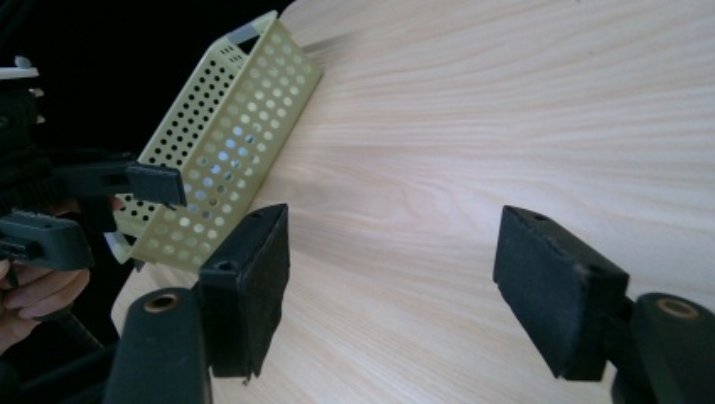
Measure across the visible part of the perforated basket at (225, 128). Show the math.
Actual size ~ 27.1 cm
Edges: (151, 261), (281, 25)
Size in pixels = sqrt((281 - 151)**2 + (261 - 25)**2) = 269 px
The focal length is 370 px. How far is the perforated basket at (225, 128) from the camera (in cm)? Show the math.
Distance = focal length * actual size / size in pixels = 370 * 27.1 / 269 = 37.3 cm
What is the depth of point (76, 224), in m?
0.16
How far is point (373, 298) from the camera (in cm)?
23.1
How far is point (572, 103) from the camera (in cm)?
20.0
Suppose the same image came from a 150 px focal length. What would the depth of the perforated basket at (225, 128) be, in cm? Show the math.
Distance = focal length * actual size / size in pixels = 150 * 27.1 / 269 = 15.1 cm
